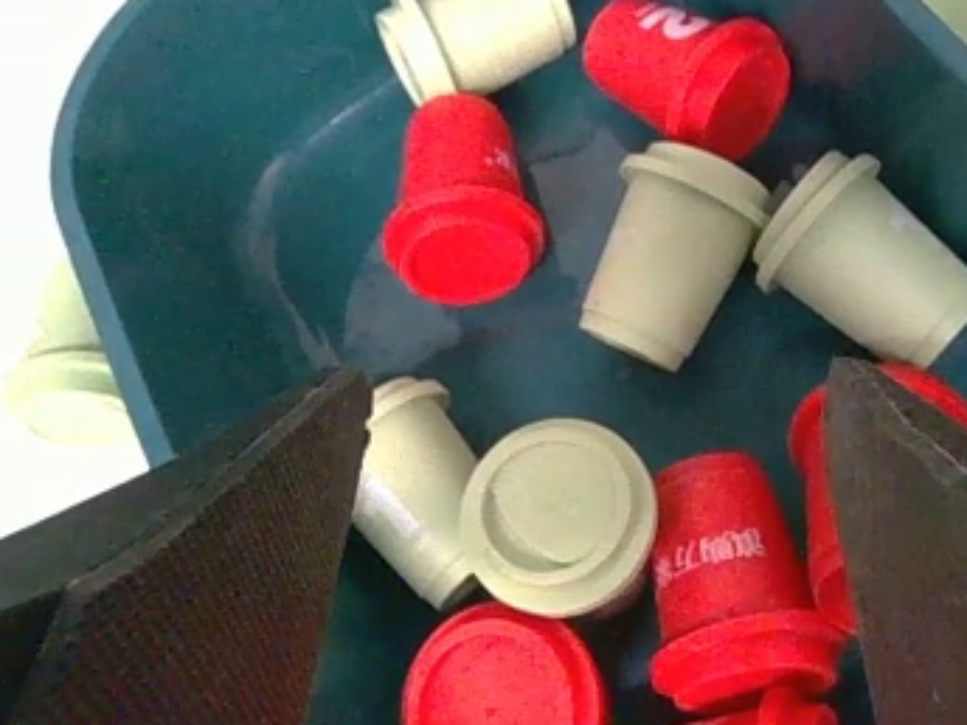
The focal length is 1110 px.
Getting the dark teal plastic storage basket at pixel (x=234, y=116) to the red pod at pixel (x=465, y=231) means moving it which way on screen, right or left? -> right
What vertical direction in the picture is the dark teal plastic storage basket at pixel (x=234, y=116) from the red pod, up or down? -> up
